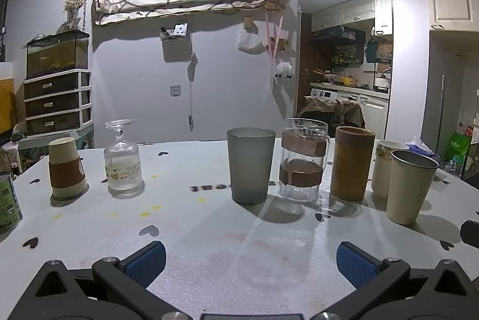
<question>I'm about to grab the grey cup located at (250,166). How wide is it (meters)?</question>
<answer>It's about 0.066 meters across.</answer>
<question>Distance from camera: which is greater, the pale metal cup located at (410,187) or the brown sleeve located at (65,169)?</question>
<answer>That's the brown sleeve.</answer>
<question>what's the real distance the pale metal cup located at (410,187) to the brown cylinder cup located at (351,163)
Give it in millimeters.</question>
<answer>About 113 millimeters.</answer>
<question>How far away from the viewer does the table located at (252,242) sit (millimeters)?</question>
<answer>Around 321 millimeters.</answer>
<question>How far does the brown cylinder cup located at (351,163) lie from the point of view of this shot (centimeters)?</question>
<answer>Roughly 41.5 centimeters.</answer>
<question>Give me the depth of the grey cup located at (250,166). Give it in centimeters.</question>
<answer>Its depth is about 38.7 centimeters.</answer>
